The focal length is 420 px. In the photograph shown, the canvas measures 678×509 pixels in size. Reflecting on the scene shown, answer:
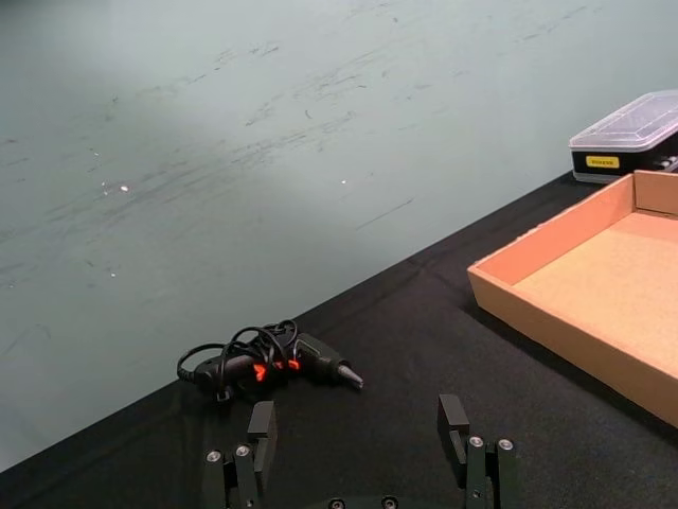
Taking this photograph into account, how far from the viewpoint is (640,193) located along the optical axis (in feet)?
1.29

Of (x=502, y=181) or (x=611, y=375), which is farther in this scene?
(x=502, y=181)

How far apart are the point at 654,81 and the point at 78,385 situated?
124.8 cm

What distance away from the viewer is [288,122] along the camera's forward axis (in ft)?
2.19

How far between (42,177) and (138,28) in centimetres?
25.1

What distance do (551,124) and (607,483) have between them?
30.08 inches

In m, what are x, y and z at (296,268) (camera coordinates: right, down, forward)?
(-0.080, 0.037, 0.747)

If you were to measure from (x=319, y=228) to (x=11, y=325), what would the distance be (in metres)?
0.50

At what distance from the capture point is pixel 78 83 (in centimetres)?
57.1

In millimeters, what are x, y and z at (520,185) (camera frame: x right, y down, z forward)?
(364, -128, 842)

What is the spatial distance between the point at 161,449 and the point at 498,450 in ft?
1.02

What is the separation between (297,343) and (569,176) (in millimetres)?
397

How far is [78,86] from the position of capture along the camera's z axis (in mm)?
572

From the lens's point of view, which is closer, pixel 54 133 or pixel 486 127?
pixel 54 133

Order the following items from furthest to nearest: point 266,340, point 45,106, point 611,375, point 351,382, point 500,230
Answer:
point 45,106 > point 500,230 > point 266,340 > point 351,382 > point 611,375

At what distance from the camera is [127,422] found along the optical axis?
1.317 ft

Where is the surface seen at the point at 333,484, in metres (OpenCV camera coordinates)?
(-0.005, 0.151, 0.266)

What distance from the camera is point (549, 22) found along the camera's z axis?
752 mm

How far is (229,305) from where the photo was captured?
0.73m

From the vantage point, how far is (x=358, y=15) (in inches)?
25.64

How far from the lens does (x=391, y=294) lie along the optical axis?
43.5 centimetres

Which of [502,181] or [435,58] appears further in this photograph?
[502,181]

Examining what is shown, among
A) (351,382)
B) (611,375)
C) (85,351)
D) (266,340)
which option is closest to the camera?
(611,375)
